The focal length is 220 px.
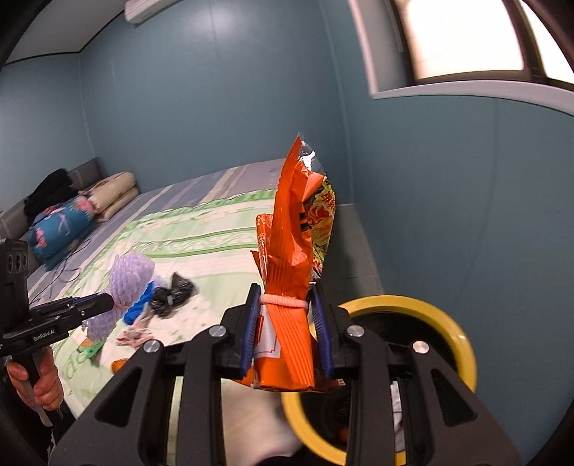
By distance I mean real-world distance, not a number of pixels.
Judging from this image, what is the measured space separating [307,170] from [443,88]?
38.3 cm

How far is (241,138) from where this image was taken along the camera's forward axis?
1619 mm

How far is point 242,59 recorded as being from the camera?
1.26 meters

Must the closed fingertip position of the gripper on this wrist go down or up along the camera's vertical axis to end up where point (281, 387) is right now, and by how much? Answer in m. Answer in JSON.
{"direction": "down", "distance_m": 0.026}

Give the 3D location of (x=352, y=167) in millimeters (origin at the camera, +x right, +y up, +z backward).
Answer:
(489, 485, -1530)

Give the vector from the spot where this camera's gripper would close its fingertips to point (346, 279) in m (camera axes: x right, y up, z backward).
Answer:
(0.312, -0.203, -0.988)

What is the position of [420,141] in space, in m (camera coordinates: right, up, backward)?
(0.315, 0.215, -0.414)

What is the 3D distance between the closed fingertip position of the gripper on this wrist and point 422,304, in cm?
28.1

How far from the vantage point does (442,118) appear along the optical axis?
29.3 cm

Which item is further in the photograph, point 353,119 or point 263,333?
point 353,119

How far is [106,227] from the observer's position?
1.28 metres

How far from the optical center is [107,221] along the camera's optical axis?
141.9 centimetres

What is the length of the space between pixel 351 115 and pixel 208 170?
124.7cm

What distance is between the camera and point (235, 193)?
1135mm

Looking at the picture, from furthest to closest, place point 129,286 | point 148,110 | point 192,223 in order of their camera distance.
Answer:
point 148,110
point 192,223
point 129,286

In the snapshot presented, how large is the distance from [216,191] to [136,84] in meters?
1.52

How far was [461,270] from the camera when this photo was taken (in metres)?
0.31

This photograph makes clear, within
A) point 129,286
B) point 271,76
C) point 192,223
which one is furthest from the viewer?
point 271,76

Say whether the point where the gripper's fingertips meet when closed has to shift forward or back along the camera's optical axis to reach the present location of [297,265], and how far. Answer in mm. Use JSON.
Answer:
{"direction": "back", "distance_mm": 24}

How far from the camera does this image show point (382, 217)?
0.90 m

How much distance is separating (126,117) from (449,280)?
257.3 centimetres

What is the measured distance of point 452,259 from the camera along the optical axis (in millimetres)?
341

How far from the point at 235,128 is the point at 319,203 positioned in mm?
1718

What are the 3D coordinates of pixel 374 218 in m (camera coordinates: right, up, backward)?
(0.451, 0.076, -1.071)

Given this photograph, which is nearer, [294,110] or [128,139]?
[294,110]

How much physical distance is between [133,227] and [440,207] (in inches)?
49.95

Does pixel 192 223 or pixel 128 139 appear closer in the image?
pixel 192 223
